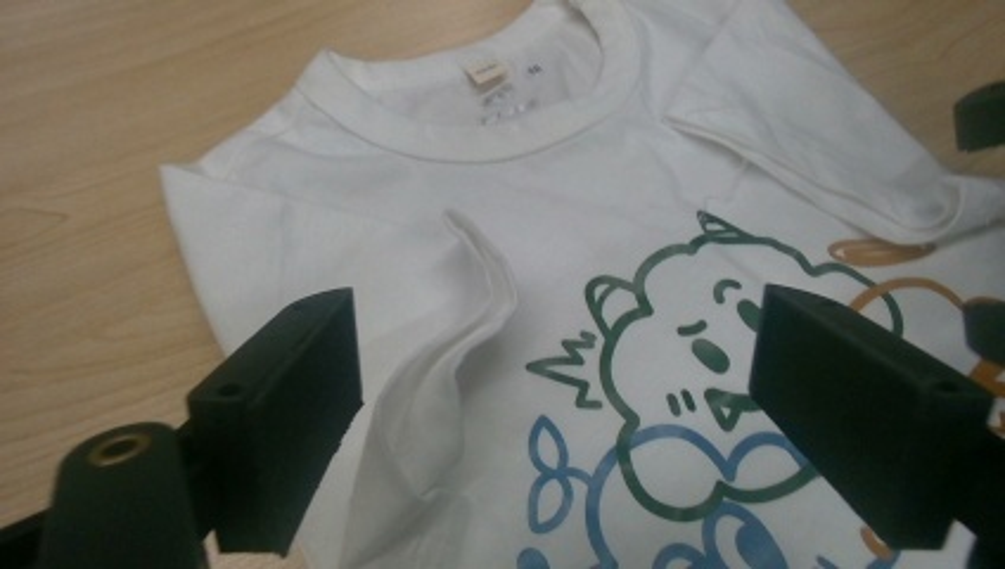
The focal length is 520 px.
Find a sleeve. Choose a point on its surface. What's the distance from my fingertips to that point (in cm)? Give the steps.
Where the fingertips would meet: at (547, 318), depth ≈ 11.4 cm
Sleeve: at (769, 100), depth ≈ 23.1 cm
Ahead = object depth - fingertip depth = 23.1 - 11.4 = 11.7 cm
Right of the fingertips ≈ 11.1 cm
Down from the fingertips ≈ -9.1 cm
Distance = sqrt(ahead^2 + right^2 + down^2) = sqrt(11.7^2 + 11.1^2 + (-9.1)^2) = 18.5 cm
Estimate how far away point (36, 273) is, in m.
0.166
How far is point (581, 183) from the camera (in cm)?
20.1
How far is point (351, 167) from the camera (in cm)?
19.5
